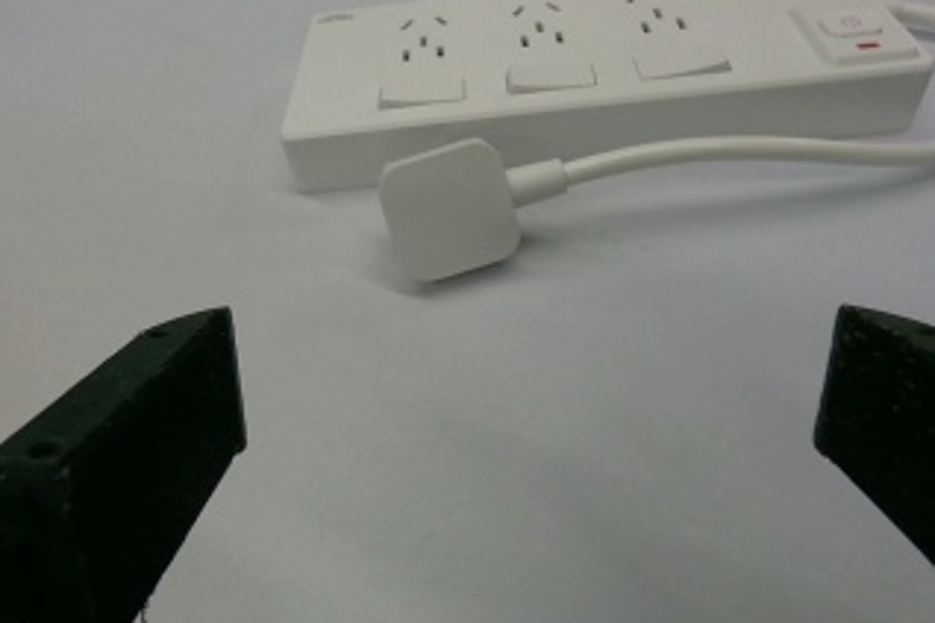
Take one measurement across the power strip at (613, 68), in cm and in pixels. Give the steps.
Physical size ≈ 20.8 cm
Edges: (291, 102), (911, 37)
Size in pixels = √((911 - 291)² + (102 - 37)²) = 623 px
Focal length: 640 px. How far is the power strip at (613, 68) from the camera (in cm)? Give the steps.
Distance = focal length · physical size / size in pixels = 640 · 20.8 / 623 = 21.4 cm
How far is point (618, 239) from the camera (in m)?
0.198
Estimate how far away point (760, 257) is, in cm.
18.7
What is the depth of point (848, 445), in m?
0.088
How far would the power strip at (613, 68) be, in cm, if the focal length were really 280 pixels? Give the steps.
Distance = focal length · physical size / size in pixels = 280 · 20.8 / 623 = 9.3 cm
